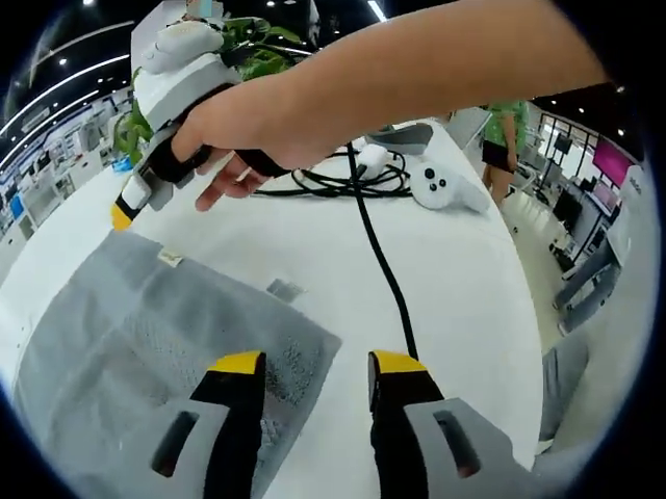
> The point at (387,361) to the point at (478,244), how far in centimetres? Use a full sentence.
The Euclidean distance from the point at (387,361) to the point at (478,244) measures 21 centimeters.
> Given 43 centimeters, is the point at (478,244) nearer the camera than that?
Yes
> which one is more distant the point at (324,362) or the point at (266,262)
Use a full sentence.
Measured from the camera, the farther of the point at (324,362) and the point at (266,262) is the point at (266,262).
> So how far away from us is the point at (494,358) in this picture in centimetres? Use a full sentence.
In camera coordinates, the point at (494,358) has a depth of 12 centimeters.
> How much distance lies between the point at (156,130) and the point at (494,358), point to point in centimetres? Use a full sentence.
The Euclidean distance from the point at (156,130) to the point at (494,358) measures 30 centimeters.
